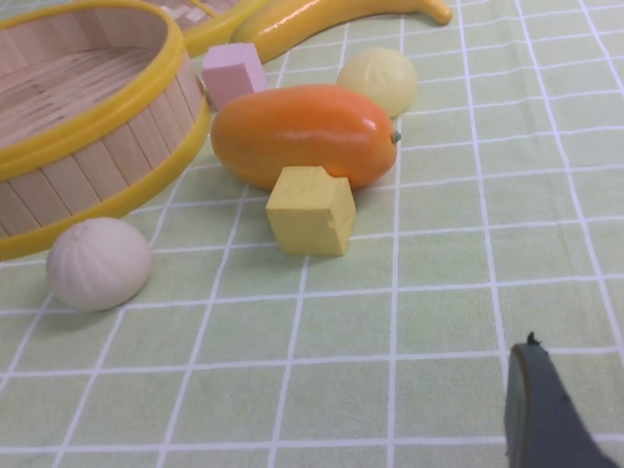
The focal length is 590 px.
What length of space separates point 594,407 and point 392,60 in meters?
0.248

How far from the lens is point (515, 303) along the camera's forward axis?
10.29 inches

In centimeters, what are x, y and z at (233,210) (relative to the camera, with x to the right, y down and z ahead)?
(-4.7, -1.4, 35.9)

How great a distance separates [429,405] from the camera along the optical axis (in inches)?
9.28

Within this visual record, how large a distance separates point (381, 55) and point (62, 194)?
21.2 cm

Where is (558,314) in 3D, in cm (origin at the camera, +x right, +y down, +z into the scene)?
(10.8, 3.6, 25.1)

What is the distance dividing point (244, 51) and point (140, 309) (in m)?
0.211

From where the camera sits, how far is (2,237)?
1.191ft

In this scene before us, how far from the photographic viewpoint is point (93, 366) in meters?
0.295

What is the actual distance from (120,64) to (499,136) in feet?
1.002

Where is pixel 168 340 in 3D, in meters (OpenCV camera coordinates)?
(-0.070, 0.052, 0.296)

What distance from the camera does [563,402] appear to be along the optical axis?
0.298ft

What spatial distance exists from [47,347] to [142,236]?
7.2 cm

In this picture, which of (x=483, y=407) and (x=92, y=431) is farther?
(x=92, y=431)

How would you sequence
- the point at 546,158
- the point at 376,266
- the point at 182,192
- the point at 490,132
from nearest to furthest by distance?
the point at 376,266
the point at 546,158
the point at 490,132
the point at 182,192

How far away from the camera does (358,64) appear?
1.261 feet

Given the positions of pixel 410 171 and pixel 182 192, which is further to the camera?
pixel 182 192

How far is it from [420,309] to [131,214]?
20.0cm

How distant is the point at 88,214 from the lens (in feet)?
1.212

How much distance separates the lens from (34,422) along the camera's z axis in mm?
280

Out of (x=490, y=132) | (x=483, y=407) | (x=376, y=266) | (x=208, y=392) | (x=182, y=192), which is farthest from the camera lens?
(x=182, y=192)

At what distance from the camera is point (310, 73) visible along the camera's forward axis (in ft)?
1.522

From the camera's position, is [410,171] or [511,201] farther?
[410,171]
